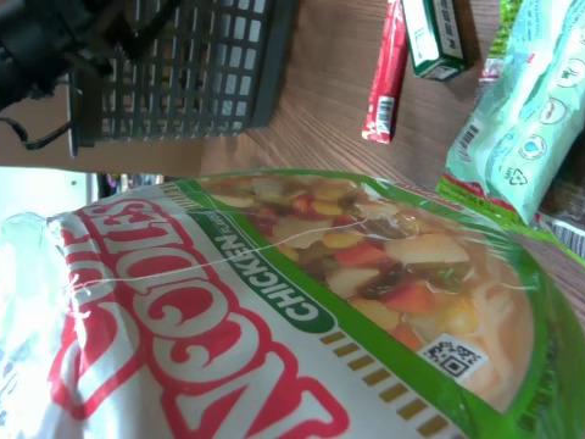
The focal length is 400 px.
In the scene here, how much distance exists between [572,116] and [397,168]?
0.181 meters

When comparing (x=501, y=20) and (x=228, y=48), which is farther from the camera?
(x=228, y=48)

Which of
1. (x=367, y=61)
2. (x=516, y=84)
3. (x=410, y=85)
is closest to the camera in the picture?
(x=516, y=84)

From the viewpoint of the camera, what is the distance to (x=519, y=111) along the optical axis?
0.709 ft

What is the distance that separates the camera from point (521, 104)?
8.53 inches

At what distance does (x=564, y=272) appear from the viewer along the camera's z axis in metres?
0.248

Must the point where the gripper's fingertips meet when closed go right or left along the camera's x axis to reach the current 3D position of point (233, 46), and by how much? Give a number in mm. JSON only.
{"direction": "left", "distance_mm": 74}

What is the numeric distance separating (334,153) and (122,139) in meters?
0.280

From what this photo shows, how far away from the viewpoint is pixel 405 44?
0.353 meters

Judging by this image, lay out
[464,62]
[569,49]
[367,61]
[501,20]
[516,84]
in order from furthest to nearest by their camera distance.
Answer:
[367,61]
[464,62]
[501,20]
[516,84]
[569,49]

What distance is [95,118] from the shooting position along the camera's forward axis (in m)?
0.472

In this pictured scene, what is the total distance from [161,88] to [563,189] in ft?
1.470

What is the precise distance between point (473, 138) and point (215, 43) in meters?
0.374

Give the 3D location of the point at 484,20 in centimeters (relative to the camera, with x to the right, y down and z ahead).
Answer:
(13.8, -14.4, 28.9)

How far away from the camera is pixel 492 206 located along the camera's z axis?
0.266 m

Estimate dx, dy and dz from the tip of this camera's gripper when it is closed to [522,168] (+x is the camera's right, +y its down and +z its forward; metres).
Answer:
(0.125, -0.061, 0.117)

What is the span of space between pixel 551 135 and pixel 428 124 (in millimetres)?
144

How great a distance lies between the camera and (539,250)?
260mm

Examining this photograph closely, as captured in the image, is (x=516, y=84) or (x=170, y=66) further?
(x=170, y=66)

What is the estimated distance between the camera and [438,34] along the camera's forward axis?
290mm

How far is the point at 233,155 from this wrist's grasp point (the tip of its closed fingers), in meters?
0.686

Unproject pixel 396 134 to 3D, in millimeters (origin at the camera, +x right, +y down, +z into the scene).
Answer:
(96, -79, 371)

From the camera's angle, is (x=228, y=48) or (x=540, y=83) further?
(x=228, y=48)

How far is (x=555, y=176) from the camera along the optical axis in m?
0.215

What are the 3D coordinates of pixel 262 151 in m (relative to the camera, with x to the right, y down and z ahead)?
(-0.049, -0.109, 0.638)

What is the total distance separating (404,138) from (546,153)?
6.57 inches
